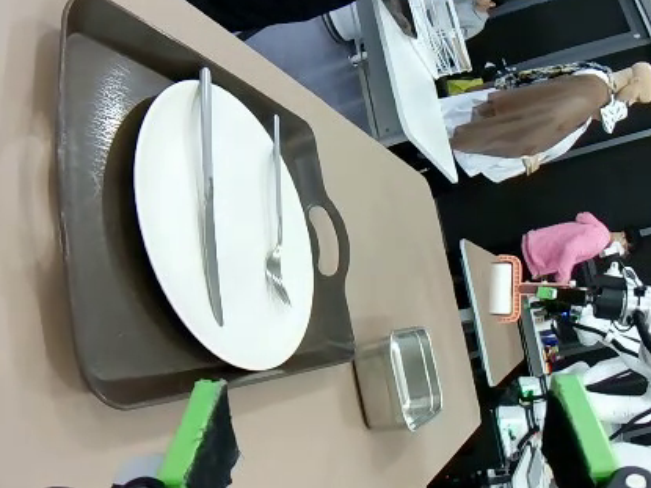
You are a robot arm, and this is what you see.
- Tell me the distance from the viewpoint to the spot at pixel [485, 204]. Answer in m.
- From the viewpoint of this photo, the spot at pixel [485, 204] is 4.63 meters away.
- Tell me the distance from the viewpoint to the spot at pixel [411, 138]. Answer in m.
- From the viewpoint of this photo, the spot at pixel [411, 138] is 1.43 meters away.
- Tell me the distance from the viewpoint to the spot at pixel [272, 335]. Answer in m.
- From the viewpoint of this photo, the spot at pixel [272, 335] is 0.50 meters away.
